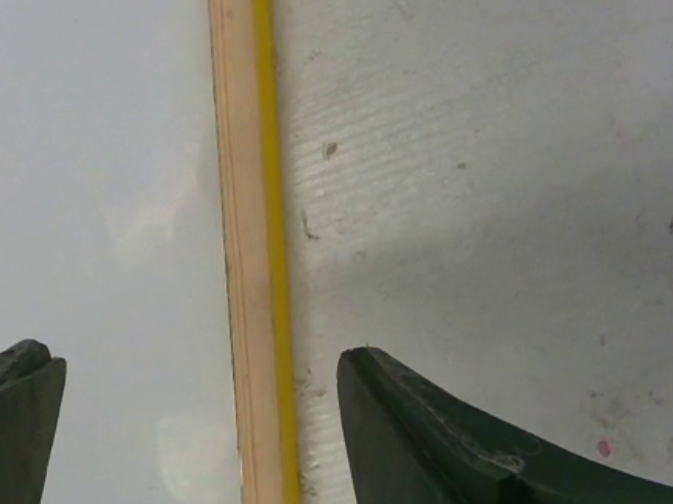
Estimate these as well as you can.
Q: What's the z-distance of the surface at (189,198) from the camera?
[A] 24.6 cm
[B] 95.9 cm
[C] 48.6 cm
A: [A]
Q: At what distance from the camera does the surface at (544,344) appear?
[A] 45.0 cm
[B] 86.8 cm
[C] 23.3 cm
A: [C]
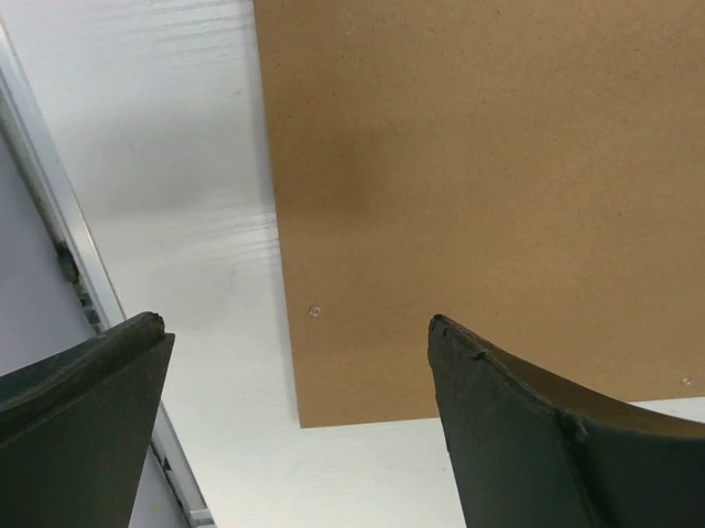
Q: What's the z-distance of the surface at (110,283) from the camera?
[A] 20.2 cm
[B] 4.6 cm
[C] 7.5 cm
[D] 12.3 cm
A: [A]
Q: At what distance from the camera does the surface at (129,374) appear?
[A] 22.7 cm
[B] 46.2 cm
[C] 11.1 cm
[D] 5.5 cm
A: [C]
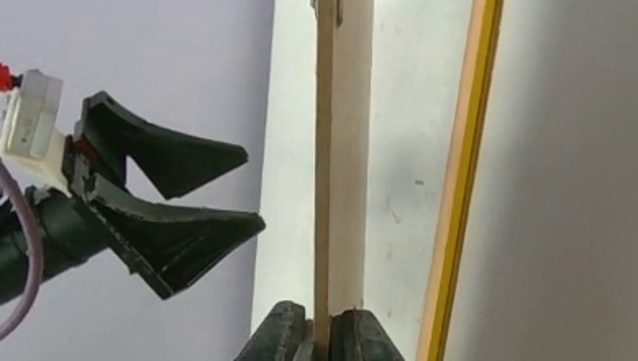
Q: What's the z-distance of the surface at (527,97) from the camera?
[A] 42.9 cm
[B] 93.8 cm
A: [A]
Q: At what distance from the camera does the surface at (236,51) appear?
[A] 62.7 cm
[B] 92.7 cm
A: [B]
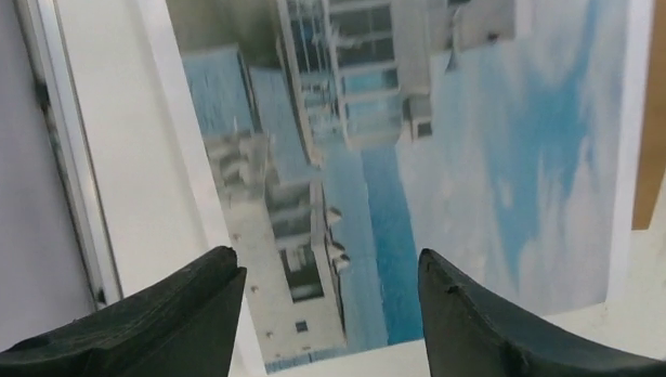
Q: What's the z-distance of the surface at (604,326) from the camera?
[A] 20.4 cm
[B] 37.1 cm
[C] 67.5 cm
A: [B]
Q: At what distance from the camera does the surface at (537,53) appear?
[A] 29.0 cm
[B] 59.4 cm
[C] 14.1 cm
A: [A]
